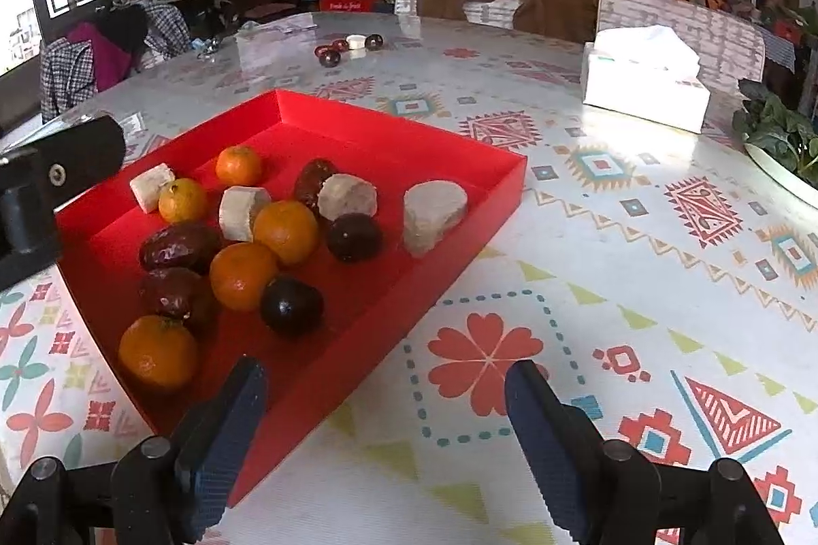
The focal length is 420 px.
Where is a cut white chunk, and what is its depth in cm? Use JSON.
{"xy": [433, 204], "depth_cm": 20.6}
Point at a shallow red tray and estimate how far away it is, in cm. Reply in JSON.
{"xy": [396, 302], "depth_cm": 16.6}
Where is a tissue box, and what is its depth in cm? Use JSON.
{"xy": [615, 84], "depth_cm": 34.7}
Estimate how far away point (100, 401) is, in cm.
16.2
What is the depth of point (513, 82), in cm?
42.7
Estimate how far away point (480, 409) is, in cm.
15.8
